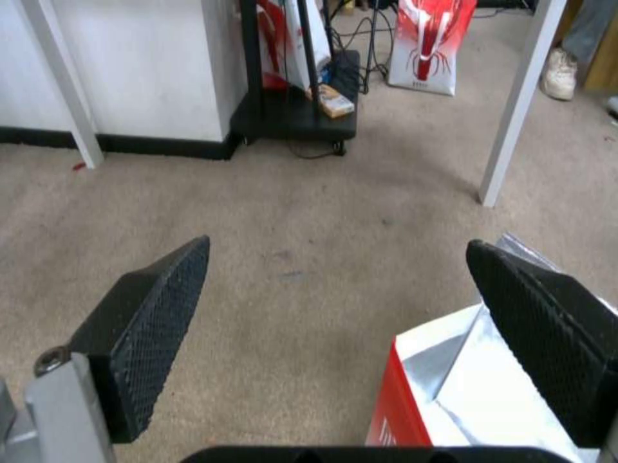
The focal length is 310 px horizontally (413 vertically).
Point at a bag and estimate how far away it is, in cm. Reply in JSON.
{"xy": [432, 26], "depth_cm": 124.5}
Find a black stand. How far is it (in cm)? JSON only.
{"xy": [280, 114], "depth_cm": 106.6}
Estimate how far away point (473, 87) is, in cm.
142.5
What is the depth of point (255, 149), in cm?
107.8
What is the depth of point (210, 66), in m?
0.89
